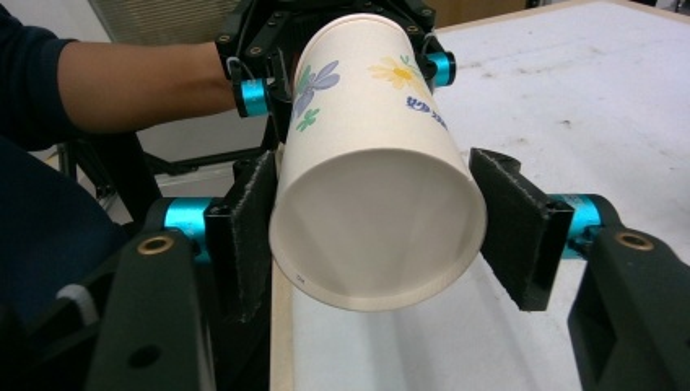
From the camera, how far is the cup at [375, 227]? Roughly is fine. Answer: 8 cm
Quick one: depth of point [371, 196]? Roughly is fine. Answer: 7 cm
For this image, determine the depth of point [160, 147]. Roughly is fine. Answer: 171 cm
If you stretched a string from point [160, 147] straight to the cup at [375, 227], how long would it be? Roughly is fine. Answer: 188 cm
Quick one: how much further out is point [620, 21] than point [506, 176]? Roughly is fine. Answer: 39 cm
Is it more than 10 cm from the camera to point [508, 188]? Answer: nope
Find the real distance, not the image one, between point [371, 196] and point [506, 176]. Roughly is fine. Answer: 3 cm
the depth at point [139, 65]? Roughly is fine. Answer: 32 cm
